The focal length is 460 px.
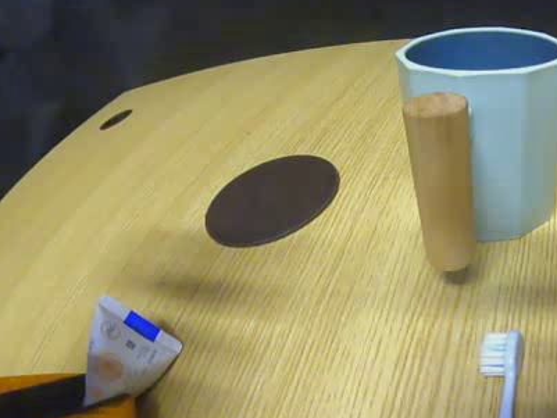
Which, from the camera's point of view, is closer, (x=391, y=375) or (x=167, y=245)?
(x=391, y=375)

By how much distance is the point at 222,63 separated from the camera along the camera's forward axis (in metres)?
0.687

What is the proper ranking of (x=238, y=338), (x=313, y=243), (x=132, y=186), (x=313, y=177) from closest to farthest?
1. (x=238, y=338)
2. (x=313, y=243)
3. (x=313, y=177)
4. (x=132, y=186)

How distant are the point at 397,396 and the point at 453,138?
11.8cm

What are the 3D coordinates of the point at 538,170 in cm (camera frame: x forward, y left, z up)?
(18.2, -11.7, 2.5)

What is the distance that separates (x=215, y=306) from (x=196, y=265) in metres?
0.046

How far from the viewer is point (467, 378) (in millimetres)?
156

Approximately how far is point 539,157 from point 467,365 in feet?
0.373

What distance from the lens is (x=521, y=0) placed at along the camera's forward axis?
1.359ft

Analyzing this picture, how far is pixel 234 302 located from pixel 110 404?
0.096 m

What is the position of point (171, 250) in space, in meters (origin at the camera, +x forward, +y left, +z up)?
(0.315, 0.078, -0.029)

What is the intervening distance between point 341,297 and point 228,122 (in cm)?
30.4

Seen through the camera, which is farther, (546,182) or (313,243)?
(313,243)

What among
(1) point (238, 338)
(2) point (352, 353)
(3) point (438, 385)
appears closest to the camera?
(3) point (438, 385)

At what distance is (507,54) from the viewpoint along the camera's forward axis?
0.207 metres

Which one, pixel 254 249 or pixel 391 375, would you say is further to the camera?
pixel 254 249

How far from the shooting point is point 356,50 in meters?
0.541

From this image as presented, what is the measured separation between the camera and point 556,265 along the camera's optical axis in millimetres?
182

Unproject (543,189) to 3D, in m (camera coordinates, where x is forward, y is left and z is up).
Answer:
(0.192, -0.128, 0.015)

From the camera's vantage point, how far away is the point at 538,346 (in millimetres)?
153

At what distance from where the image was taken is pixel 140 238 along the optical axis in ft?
1.140

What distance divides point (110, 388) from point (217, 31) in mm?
588

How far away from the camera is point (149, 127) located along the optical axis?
0.572 metres
